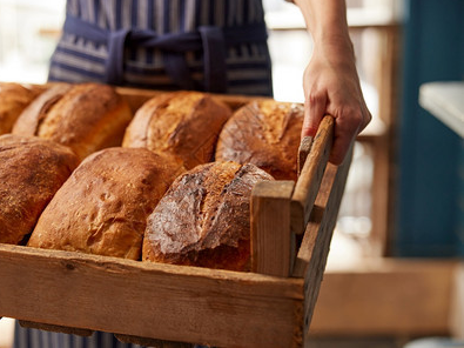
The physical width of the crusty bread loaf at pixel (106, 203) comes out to 0.13 m.
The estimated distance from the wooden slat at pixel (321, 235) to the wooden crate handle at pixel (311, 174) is 0.11 m.
